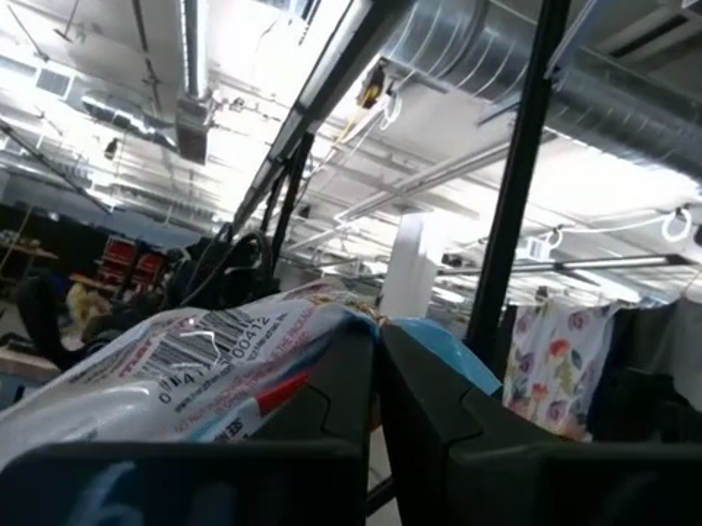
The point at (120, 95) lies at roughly 4.803 metres from the camera.
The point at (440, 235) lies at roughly 5.218 metres from the camera.
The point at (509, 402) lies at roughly 3.549 metres from the camera.
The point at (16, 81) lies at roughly 4.523 metres from the camera.
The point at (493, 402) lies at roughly 0.071 metres from the camera.
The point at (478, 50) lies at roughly 2.294 metres from the camera.
